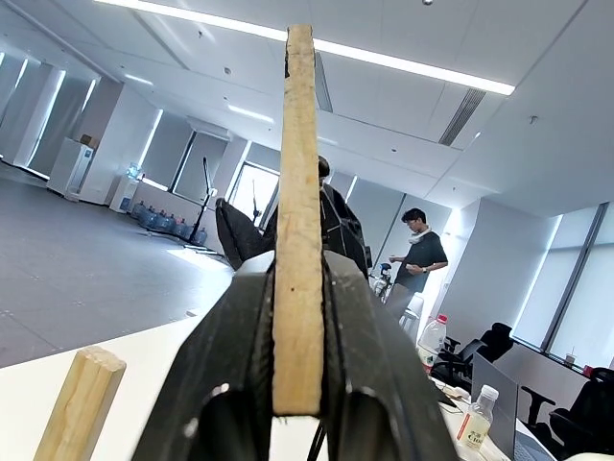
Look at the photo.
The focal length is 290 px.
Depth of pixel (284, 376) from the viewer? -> About 6.2 centimeters from the camera.
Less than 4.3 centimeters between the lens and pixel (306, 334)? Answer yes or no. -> no
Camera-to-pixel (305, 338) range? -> Its depth is about 6.4 centimeters.
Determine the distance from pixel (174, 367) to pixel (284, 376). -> roughly 2.3 centimeters
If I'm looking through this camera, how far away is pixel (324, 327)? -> Somewhere near 6.5 centimeters.
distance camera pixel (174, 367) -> That's 6.2 centimeters.
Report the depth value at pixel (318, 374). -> I'd say 6.3 centimeters.
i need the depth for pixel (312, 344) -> That's 6.4 centimeters.
